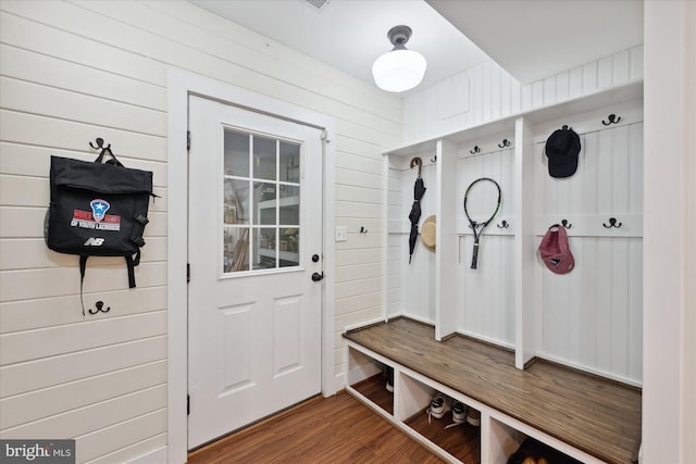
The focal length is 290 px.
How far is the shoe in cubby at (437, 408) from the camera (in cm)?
204.1
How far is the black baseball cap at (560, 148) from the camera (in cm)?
183.1
